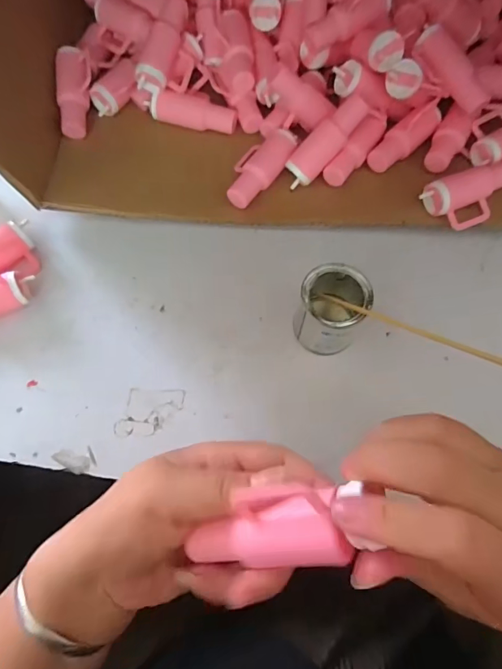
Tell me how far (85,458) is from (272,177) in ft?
0.943

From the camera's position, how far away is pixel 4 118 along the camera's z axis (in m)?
0.338

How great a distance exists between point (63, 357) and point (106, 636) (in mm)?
206

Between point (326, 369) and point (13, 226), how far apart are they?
0.966ft

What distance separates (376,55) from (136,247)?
266 mm

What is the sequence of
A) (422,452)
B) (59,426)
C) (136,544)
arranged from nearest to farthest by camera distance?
(422,452) → (136,544) → (59,426)

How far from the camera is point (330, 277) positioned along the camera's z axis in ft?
1.105

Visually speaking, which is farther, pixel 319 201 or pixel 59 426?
pixel 319 201

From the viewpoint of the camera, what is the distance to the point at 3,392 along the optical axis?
33.3 centimetres

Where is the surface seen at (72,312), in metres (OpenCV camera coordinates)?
(-0.155, -0.019, 0.362)

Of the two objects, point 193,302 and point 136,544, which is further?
point 193,302

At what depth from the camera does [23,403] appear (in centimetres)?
33.1

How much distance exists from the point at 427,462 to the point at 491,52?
473 millimetres

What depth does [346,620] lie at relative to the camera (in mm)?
338

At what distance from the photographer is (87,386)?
1.112 ft

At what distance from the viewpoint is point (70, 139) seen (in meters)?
0.404

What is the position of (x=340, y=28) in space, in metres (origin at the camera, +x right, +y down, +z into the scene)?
(0.080, -0.275, 0.375)

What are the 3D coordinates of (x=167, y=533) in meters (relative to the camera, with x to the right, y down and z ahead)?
(-0.038, 0.091, 0.191)

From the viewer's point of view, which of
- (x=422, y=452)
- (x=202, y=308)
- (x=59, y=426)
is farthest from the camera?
(x=202, y=308)

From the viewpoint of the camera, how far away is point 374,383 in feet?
1.149

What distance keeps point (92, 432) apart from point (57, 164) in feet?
0.841

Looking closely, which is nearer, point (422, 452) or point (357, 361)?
point (422, 452)

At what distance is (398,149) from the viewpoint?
1.262 feet
